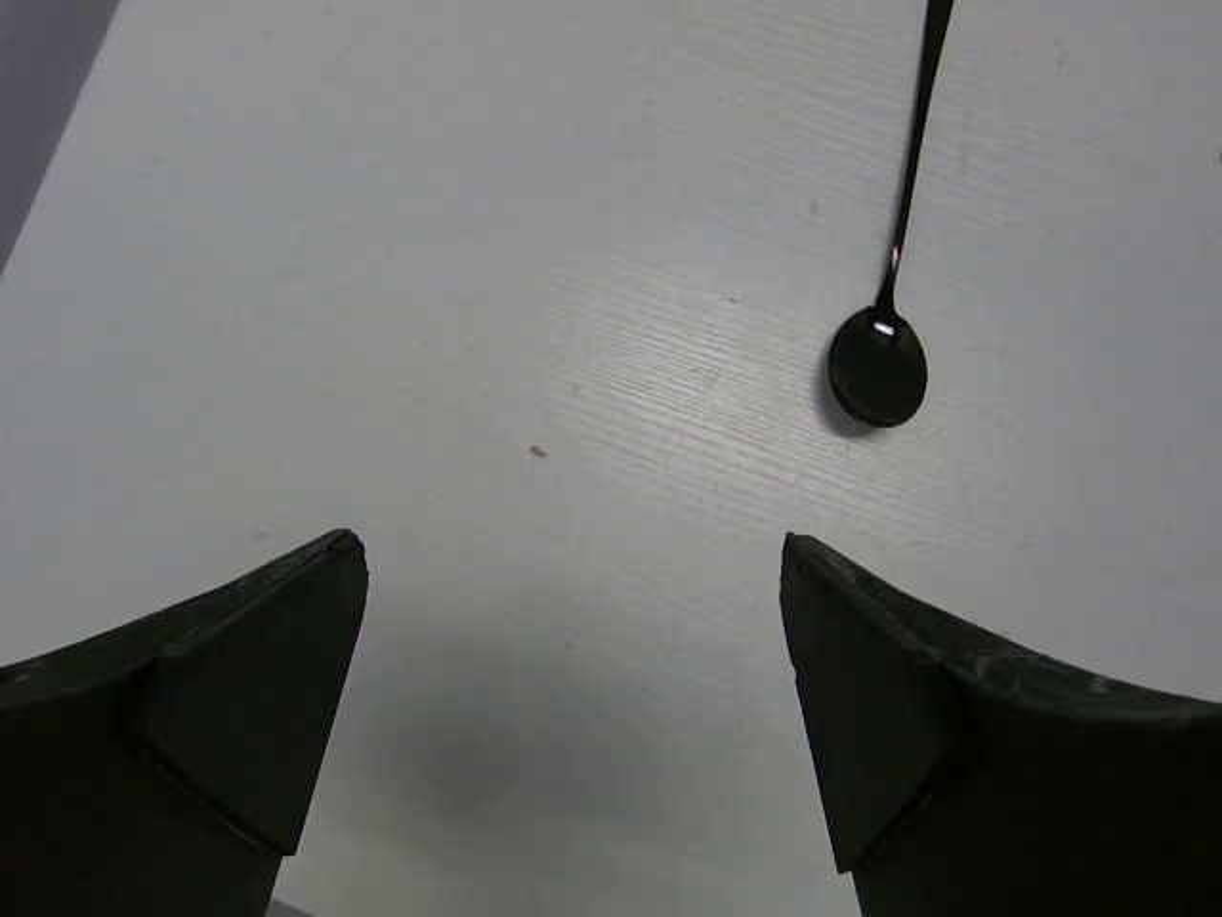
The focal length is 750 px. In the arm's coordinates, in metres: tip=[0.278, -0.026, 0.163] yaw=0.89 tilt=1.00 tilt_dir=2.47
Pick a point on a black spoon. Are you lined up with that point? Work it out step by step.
Black spoon: pixel (879, 362)
Spot straight below the gripper: (589, 550)
Error right in the image ≈ 0.113 m
Error up in the image ≈ 0.072 m
Image right, in the arm's axes = (cos(yaw), sin(yaw)) = (cos(0.89), sin(0.89)) = (0.629, 0.777)
Image up, in the arm's axes = (-sin(yaw), cos(yaw)) = (-0.777, 0.629)
Move = error right · image right + error up · image up = 0.113 · (0.629, 0.777) + 0.072 · (-0.777, 0.629) = (0.015, 0.133) m
Goal = tip + move = (0.278, -0.026) + (0.015, 0.133) = (0.293, 0.107) m
Distance to move = √(0.015² + 0.133²) = 0.134 m
Lined up (within 0.02 m)? 0.134 ≥ 0.02, so no
